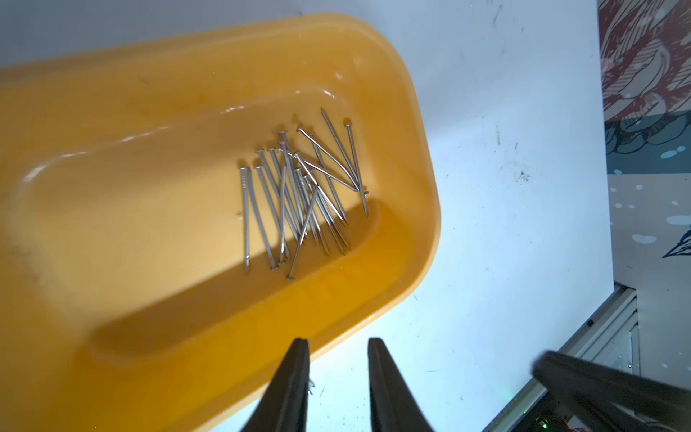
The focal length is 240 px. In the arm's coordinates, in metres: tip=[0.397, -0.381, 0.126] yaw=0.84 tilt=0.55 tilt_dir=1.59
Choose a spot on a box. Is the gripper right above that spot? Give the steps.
Box: pixel (422, 187)
Going straight down, the gripper lands at: (286, 264)
Offset right in the picture ≈ 0.083 m
Offset up in the picture ≈ 0.057 m
Picture right, in the arm's axes = (cos(yaw), sin(yaw)) = (cos(0.84), sin(0.84)) = (0.667, 0.745)
Picture up, in the arm's axes = (-sin(yaw), cos(yaw)) = (-0.745, 0.667)
Move = offset right × picture right + offset up × picture up = 0.083 × (0.667, 0.745) + 0.057 × (-0.745, 0.667) = (0.013, 0.100) m
New position = tip + move = (0.397, -0.381) + (0.013, 0.100) = (0.410, -0.281) m
Distance to move = √(0.013² + 0.100²) = 0.101 m
Lined up (within 0.02 m)? 0.101 ≥ 0.02, so no
